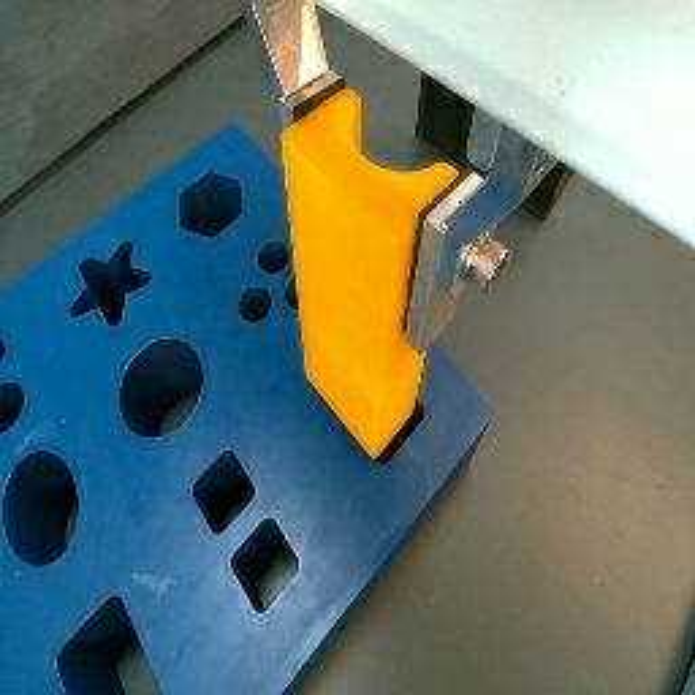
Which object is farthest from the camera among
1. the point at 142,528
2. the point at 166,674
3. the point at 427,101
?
the point at 427,101

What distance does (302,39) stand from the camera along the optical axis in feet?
0.41

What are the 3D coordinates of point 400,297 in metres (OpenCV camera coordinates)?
(0.017, -0.011, 0.122)

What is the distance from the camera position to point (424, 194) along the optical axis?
115 mm

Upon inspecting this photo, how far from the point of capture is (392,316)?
126mm

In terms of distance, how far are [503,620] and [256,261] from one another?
0.20 metres

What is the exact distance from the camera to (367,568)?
0.18 m

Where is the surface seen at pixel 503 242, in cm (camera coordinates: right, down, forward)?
(12.2, -6.0, 31.4)

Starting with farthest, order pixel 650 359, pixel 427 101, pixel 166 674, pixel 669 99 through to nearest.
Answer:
pixel 427 101 > pixel 650 359 > pixel 166 674 > pixel 669 99

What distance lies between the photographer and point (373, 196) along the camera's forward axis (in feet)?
0.38

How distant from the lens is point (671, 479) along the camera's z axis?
243 mm

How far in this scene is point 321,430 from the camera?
8.17 inches

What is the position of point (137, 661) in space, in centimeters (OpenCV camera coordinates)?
(-10.3, 11.9, 21.5)

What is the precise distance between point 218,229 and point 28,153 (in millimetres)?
176

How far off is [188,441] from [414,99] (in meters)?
0.30

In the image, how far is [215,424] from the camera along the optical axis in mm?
210

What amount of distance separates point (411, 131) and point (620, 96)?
0.32 metres

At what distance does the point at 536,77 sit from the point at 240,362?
0.589 ft

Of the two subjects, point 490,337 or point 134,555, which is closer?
point 134,555

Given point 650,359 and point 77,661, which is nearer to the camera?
point 77,661

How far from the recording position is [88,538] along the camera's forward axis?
190 mm

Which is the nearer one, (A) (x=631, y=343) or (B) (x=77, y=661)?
(B) (x=77, y=661)

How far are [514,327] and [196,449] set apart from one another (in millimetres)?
209
